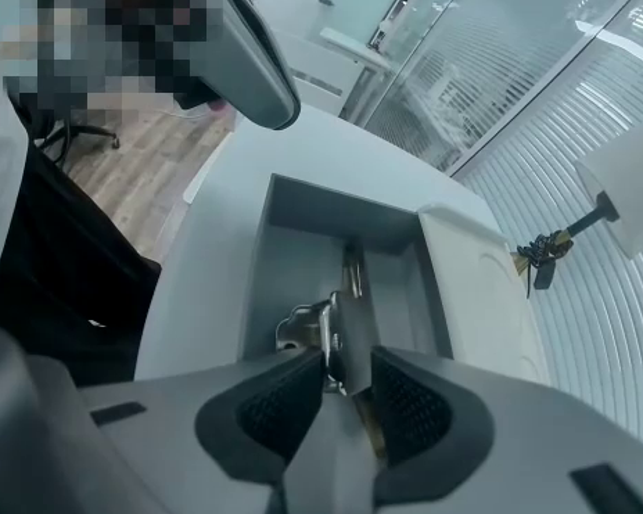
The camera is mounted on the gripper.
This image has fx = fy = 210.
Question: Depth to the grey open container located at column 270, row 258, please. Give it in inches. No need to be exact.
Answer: The depth is 6in.

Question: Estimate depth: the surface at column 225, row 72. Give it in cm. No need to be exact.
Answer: I'd estimate 8cm.

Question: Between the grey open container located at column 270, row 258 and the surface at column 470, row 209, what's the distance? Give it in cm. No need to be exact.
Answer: Straight line: 46cm.

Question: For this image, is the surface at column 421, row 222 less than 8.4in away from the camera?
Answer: Yep.

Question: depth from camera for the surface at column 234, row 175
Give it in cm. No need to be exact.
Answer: About 19cm.

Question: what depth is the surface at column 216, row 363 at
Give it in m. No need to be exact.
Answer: Roughly 0.12m.

